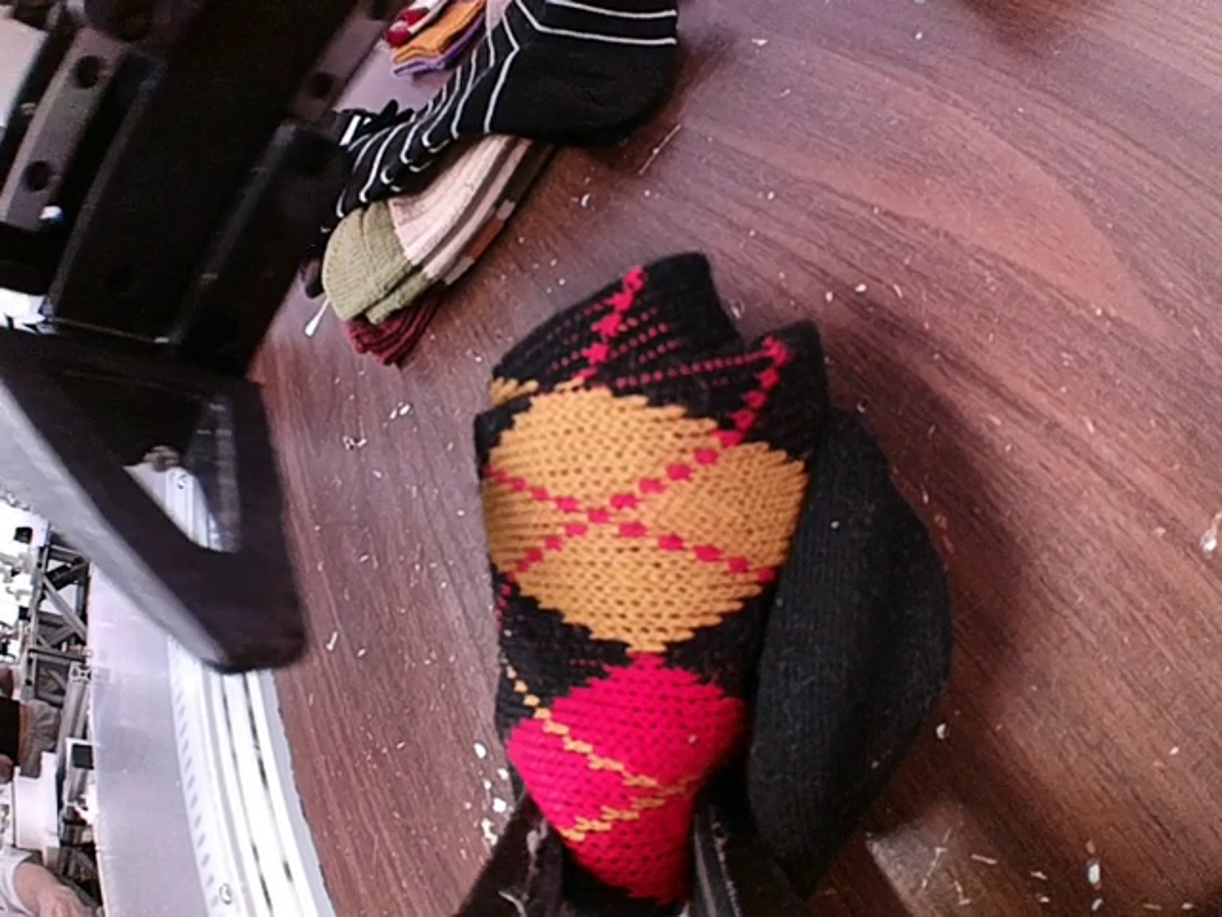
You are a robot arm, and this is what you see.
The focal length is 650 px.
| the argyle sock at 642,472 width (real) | 36 millimetres |
